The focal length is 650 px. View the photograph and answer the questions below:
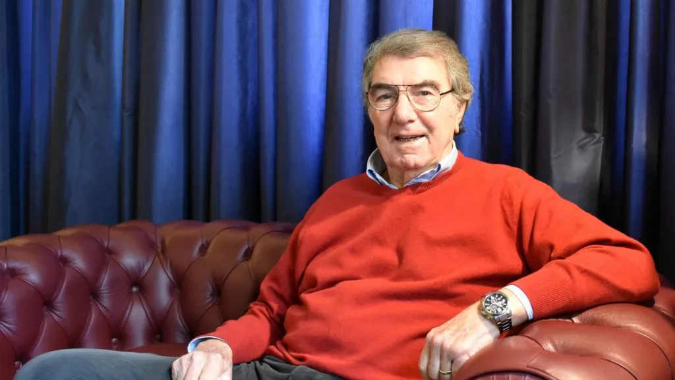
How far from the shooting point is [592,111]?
5.69ft

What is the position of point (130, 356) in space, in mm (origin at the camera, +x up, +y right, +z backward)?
(-356, -442, -1381)

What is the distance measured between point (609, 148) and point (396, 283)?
75 cm

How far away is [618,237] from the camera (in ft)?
4.23

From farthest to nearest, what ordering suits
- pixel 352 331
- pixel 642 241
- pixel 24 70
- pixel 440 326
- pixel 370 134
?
pixel 24 70
pixel 370 134
pixel 642 241
pixel 352 331
pixel 440 326

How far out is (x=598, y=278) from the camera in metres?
1.20

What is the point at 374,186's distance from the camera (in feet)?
5.51

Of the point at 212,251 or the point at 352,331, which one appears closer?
the point at 352,331

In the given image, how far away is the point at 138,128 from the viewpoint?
7.97 feet

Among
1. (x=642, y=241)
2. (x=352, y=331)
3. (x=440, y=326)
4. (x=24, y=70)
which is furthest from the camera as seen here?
(x=24, y=70)

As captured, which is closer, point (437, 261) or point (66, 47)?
point (437, 261)

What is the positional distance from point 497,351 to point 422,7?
123cm

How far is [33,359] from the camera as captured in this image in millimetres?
1293

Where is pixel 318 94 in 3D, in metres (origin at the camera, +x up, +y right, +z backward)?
(0.32, -0.06, -2.14)

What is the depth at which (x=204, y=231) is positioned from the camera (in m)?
2.02

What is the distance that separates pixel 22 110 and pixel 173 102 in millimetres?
808

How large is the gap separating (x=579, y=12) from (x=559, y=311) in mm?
893

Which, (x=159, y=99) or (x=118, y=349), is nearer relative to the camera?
(x=118, y=349)

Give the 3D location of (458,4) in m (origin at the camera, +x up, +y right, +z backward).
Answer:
(0.53, 0.35, -1.86)

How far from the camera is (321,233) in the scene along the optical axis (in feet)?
5.41

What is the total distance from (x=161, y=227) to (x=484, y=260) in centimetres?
110

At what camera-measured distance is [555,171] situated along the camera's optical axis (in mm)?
1740

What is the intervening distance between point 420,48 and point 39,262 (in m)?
1.18
